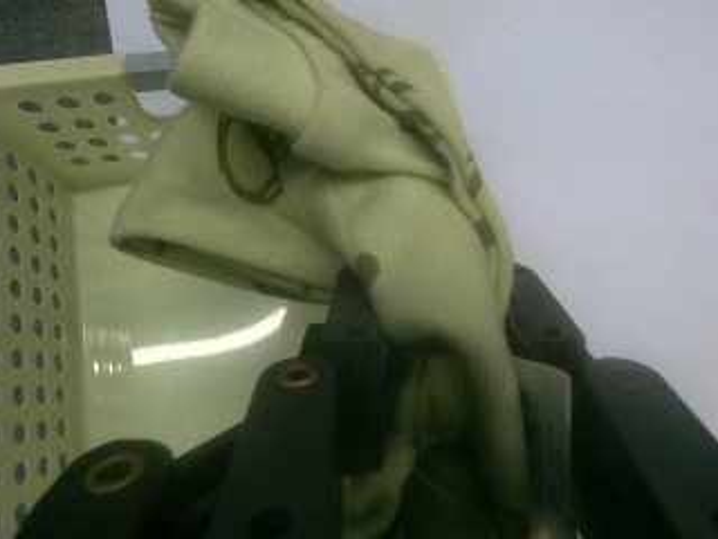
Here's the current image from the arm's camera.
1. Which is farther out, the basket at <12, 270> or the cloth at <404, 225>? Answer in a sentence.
Between the cloth at <404, 225> and the basket at <12, 270>, the one that lies farther from the camera is the basket.
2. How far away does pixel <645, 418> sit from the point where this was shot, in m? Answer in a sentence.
Pixel <645, 418> is at a depth of 0.060 metres.
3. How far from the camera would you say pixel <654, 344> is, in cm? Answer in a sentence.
From the viewpoint of this photo, pixel <654, 344> is 29.6 centimetres away.
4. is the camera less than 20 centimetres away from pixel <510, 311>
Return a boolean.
true
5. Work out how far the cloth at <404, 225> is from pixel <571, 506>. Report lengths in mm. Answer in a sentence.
The Euclidean distance from the cloth at <404, 225> to pixel <571, 506> measures 52 millimetres.
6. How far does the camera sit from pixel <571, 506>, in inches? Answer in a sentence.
Pixel <571, 506> sits 2.8 inches from the camera.
